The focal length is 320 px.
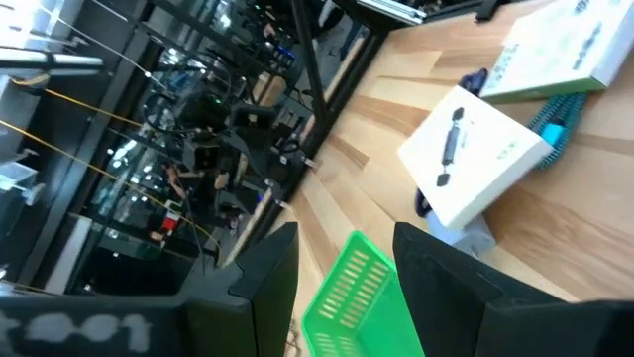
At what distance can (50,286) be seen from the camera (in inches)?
158.99

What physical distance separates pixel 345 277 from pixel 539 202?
0.179m

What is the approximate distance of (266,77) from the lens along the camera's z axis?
2.058 metres

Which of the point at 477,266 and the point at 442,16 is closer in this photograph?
the point at 477,266

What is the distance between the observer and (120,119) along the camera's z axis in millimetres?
4079

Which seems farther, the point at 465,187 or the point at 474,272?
the point at 465,187

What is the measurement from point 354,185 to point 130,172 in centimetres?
448.5

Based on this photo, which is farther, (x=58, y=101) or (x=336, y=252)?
(x=58, y=101)

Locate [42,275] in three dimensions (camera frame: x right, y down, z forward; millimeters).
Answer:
(-3500, 1177, 4013)

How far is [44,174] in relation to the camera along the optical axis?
3.920 meters

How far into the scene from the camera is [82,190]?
406.0 centimetres

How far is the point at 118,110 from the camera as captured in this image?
13.315 feet

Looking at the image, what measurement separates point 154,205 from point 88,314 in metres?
4.831

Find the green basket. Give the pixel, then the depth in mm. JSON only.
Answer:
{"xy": [362, 303], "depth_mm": 327}

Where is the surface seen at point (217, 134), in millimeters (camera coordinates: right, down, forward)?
(-160, -75, 504)

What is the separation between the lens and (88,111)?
13.022ft

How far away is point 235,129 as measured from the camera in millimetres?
455

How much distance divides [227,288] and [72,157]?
16.366 ft
